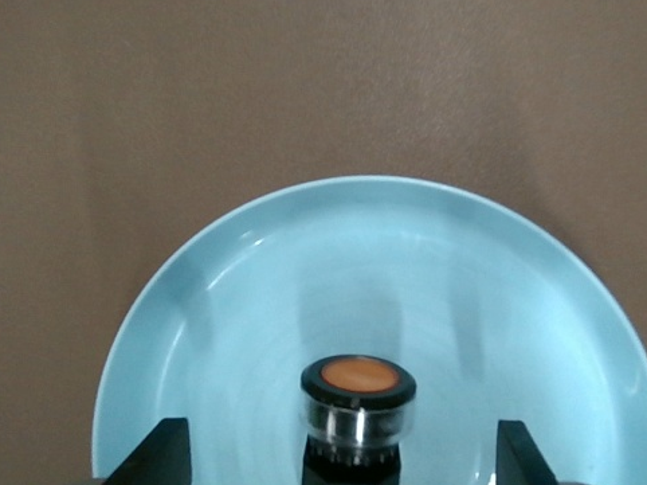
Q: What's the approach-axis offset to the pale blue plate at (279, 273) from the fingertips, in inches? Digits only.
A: 0.7
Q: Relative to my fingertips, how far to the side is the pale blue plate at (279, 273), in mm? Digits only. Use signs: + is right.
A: -23
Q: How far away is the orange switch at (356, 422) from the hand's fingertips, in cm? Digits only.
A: 2.5
